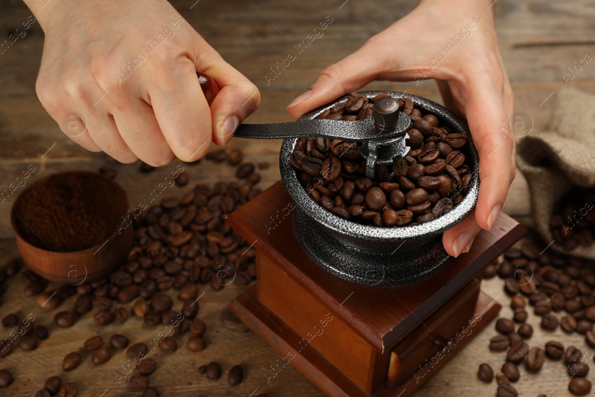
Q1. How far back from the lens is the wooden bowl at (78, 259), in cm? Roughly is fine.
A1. The depth is 57 cm.

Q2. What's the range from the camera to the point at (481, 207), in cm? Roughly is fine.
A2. Its depth is about 47 cm.

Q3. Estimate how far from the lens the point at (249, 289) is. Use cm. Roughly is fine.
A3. The point at (249, 289) sits about 59 cm away.

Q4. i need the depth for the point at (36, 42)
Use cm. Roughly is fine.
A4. Estimated at 77 cm.

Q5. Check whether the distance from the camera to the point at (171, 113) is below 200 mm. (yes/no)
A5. No

